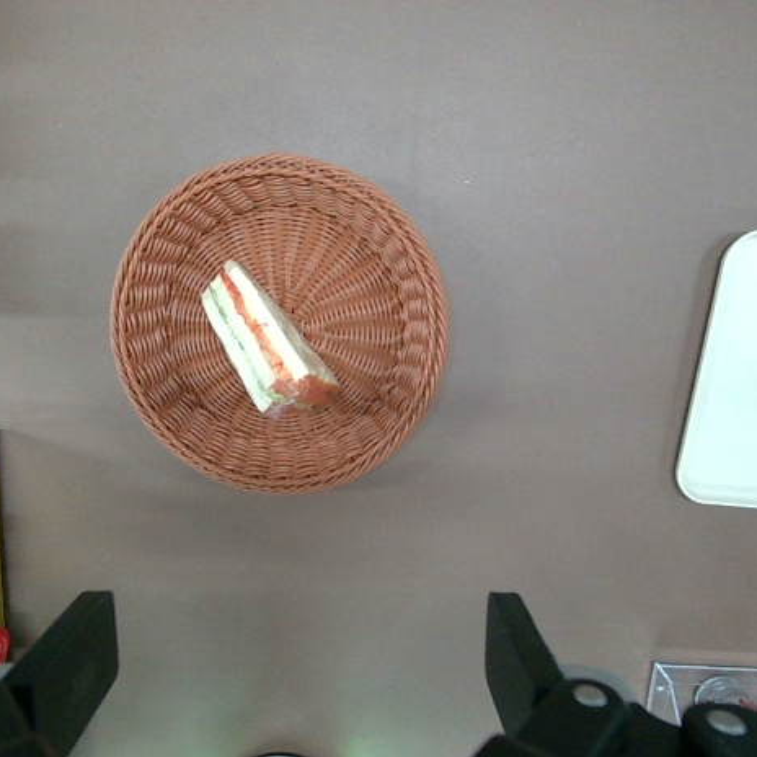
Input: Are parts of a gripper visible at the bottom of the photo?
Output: Yes, two dark gripper fingers are visible there.
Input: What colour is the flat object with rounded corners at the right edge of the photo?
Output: The object at the right edge is white.
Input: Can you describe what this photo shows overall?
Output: A wedge-shaped sandwich lies in a round woven basket on a plain grey surface, seen from above. Part of a white object with rounded corners shows at the right edge, and a clear item sits in the lower right corner. Two dark gripper fingers reach in from the bottom of the view.
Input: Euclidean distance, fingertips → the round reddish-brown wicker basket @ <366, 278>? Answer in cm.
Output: 44.6 cm
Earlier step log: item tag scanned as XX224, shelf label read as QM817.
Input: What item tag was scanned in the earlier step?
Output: The item tag scanned was XX224.
